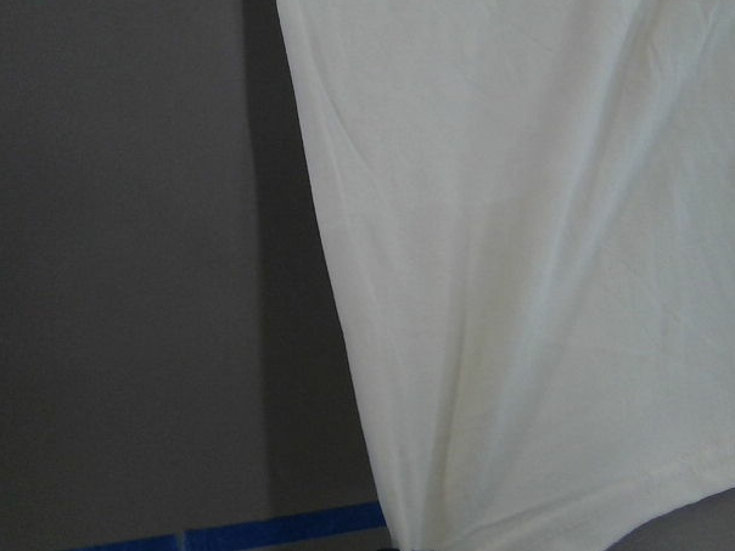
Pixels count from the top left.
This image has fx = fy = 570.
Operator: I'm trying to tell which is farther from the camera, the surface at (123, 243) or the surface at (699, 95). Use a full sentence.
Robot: Measured from the camera, the farther of the surface at (123, 243) and the surface at (699, 95) is the surface at (699, 95).
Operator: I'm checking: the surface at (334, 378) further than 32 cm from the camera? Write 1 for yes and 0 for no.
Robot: 0
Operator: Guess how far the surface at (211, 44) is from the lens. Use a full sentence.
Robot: The estimated depth of the surface at (211, 44) from the camera is 24.3 cm.
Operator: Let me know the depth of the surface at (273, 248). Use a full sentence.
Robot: From where the picture was taken, the surface at (273, 248) is about 23.6 cm away.
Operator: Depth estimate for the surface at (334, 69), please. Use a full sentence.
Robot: In camera coordinates, the surface at (334, 69) has a depth of 24.7 cm.
